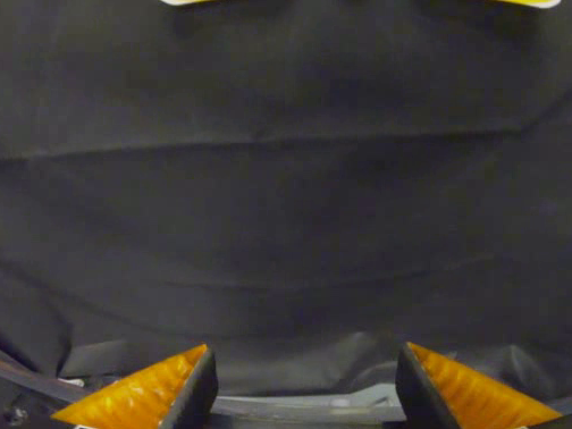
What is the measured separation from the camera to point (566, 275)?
547 mm

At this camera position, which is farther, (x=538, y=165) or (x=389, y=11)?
(x=538, y=165)

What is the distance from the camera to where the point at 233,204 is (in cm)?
43.7

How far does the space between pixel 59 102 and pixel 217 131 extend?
0.188 meters

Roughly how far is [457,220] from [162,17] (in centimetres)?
44.6

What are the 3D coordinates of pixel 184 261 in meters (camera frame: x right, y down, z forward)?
(-0.152, 0.080, 0.526)

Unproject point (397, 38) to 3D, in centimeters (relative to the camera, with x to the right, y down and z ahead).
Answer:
(9.7, -18.1, 27.9)

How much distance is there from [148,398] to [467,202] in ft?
1.446

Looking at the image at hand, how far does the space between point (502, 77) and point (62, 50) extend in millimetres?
449

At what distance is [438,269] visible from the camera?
0.538m

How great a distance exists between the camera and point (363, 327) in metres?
0.673

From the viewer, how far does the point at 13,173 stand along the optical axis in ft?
1.294

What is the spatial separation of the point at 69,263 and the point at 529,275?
81.3cm

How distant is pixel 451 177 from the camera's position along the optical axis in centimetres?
40.2

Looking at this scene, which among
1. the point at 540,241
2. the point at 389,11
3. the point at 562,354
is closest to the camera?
the point at 389,11

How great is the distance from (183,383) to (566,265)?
0.696 metres

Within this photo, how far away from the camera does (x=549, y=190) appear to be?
0.412m

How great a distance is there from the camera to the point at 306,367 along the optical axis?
2.411 feet

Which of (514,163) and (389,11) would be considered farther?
(514,163)

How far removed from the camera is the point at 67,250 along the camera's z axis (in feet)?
1.686

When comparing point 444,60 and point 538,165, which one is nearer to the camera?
point 444,60

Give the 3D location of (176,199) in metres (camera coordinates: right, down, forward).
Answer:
(-0.133, -0.021, 0.431)

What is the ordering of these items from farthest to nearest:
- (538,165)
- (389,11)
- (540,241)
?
(540,241) > (538,165) > (389,11)
